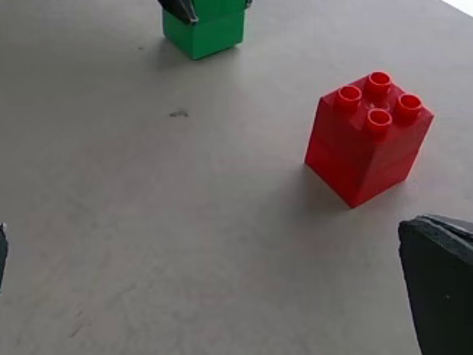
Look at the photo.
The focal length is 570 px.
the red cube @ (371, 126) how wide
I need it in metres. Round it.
0.05 metres
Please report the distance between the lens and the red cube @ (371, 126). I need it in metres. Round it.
0.20 metres
